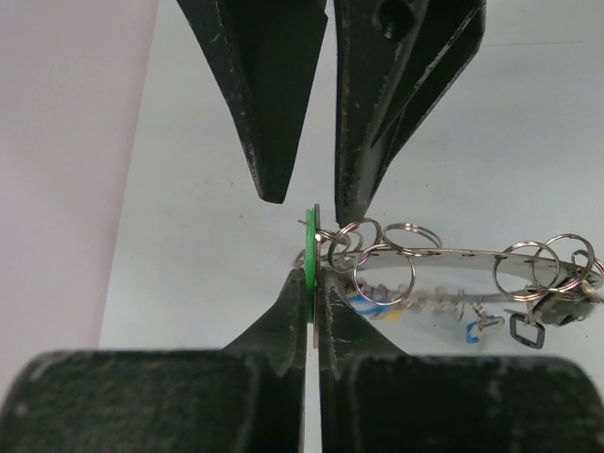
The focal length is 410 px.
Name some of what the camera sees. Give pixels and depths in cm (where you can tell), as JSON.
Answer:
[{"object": "green tag", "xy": [312, 243]}, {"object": "black-headed key", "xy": [529, 330], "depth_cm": 30.8}, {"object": "keyring", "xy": [456, 255]}]

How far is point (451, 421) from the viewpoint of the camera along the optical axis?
0.101ft

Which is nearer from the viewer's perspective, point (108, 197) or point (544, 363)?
point (544, 363)

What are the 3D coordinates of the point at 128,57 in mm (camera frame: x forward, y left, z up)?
(647, 272, 266)

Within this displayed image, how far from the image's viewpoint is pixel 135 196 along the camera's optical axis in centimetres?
64.8

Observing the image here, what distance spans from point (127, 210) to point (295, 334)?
63.5cm

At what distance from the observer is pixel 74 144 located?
608 mm

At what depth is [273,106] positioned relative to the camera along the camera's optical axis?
13.4 cm

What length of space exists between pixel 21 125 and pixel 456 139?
551 mm

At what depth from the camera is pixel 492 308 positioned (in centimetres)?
33.0

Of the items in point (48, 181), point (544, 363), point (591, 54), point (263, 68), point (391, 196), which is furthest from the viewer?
point (48, 181)

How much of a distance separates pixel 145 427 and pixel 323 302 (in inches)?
3.17

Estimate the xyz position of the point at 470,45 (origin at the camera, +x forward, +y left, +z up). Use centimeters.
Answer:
(13.2, -5.6, 6.0)

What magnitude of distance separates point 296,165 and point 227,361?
435 mm

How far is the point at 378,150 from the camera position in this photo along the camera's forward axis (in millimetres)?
125

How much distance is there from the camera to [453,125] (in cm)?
35.9

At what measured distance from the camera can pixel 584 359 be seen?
11.31 inches

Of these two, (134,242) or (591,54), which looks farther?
(134,242)
